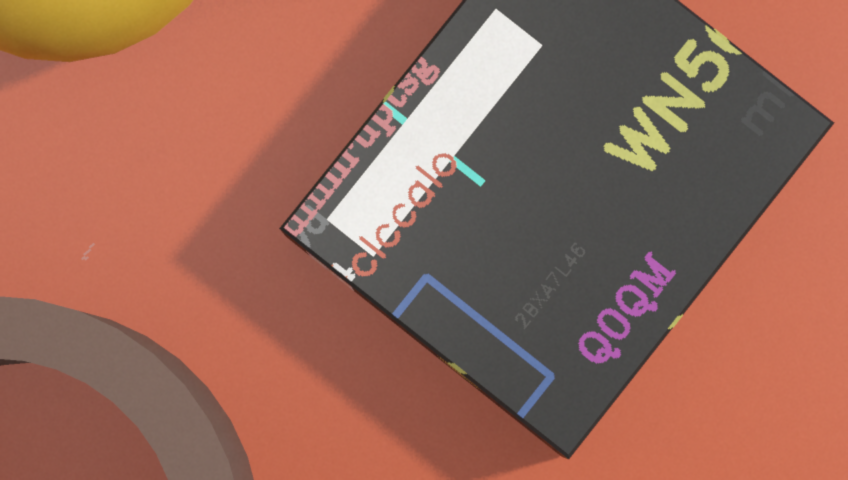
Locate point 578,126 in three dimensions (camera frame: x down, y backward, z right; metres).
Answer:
(-0.024, -0.479, 0.032)

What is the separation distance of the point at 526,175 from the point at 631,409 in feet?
0.200

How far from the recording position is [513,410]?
475 millimetres

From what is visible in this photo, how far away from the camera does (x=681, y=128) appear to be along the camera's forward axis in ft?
1.572

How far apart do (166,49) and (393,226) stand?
0.233 feet

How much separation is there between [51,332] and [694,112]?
14.0 cm

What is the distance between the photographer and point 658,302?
1.564 ft

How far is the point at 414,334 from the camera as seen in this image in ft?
1.564

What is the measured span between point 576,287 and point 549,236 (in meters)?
0.012

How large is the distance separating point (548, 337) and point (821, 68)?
9.1 centimetres

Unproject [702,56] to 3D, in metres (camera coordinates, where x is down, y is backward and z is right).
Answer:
(-0.039, -0.480, 0.058)

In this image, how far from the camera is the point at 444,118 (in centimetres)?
47.9

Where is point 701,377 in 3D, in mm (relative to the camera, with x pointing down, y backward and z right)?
(30, -503, 61)

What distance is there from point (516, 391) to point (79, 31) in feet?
0.380

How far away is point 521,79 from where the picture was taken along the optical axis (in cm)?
48.0

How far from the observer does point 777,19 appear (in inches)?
20.01

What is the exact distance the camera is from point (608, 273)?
47.7 cm

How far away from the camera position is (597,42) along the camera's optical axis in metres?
0.481
